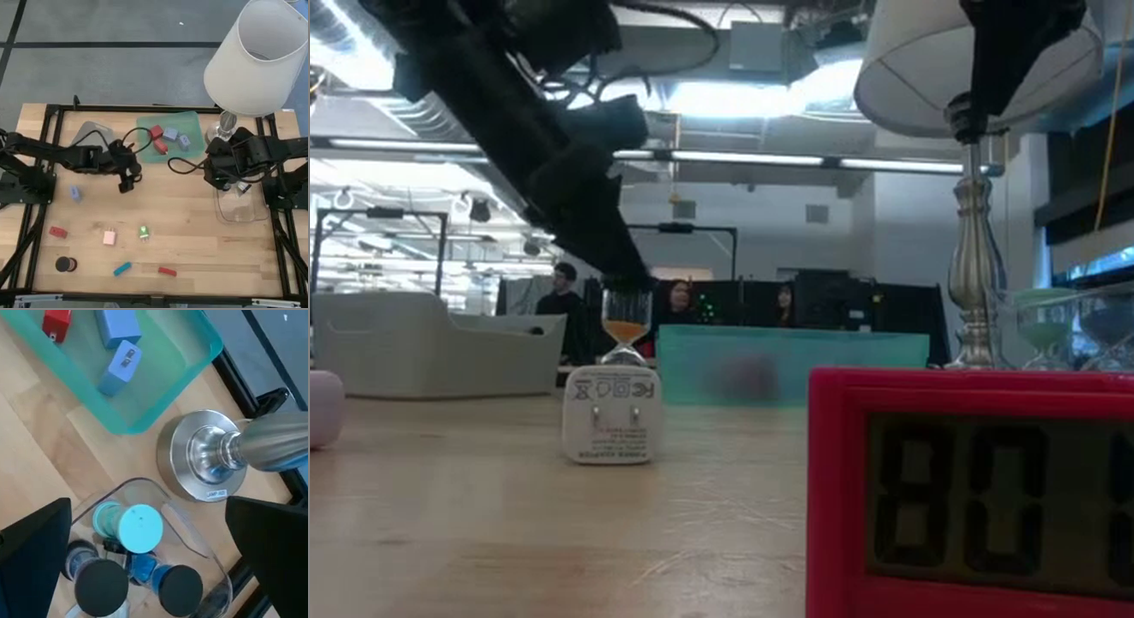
Q: Is the mint-green cap at [140, 527] at a distance of less than 27 cm from the tips of the gripper fingers?
A: yes
